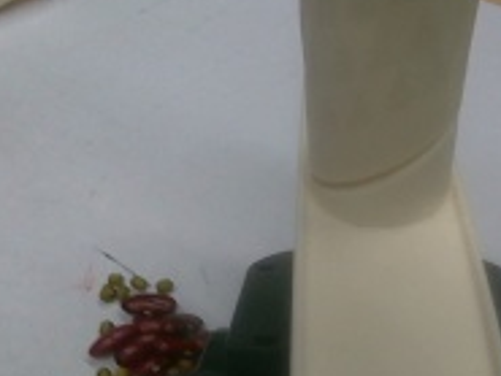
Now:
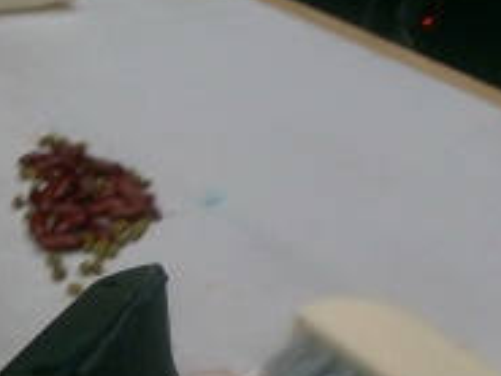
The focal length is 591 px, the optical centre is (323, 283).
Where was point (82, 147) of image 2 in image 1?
[168, 292]
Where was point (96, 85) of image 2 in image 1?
[136, 144]
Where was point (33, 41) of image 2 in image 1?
[18, 75]
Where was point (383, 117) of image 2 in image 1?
out of view
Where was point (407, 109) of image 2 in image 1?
out of view
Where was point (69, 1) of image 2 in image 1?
out of view
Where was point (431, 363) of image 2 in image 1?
out of view
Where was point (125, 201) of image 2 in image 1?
out of view
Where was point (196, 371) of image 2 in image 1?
out of view
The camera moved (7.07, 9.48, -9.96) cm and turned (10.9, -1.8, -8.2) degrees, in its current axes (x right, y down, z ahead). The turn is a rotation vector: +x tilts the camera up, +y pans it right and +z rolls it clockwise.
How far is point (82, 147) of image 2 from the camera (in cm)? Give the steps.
In image 1: (168, 292)
Lens distortion: small
Corrected for the turn = (168, 292) rotated by (-10.9, 1.8, 8.2) degrees = (177, 384)
Parallax in y = 384 - 147 = 237 px
Pixels from centre = 384 - 283 = 101 px
Depth = (focal length × move down - pixels from centre × move ahead) / parallax = (591 × 9.48 - 101 × (-9.96)) / 237 = (5602.68 - (-1005.96)) / 237 = 6608.64 / 237 = 27.9 cm
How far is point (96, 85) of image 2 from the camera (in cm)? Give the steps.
In image 1: (136, 144)
Lens distortion: small
Corrected for the turn = (136, 144) rotated by (-10.9, 1.8, 8.2) degrees = (174, 236)
Parallax in y = 236 - 85 = 151 px
Pixels from centre = 236 - 283 = -47 px
Depth = (focal length × move down - pixels from centre × move ahead) / parallax = (591 × 9.48 - (-47) × (-9.96)) / 151 = (5602.68 - 468.12) / 151 = 5134.56 / 151 = 34.0 cm
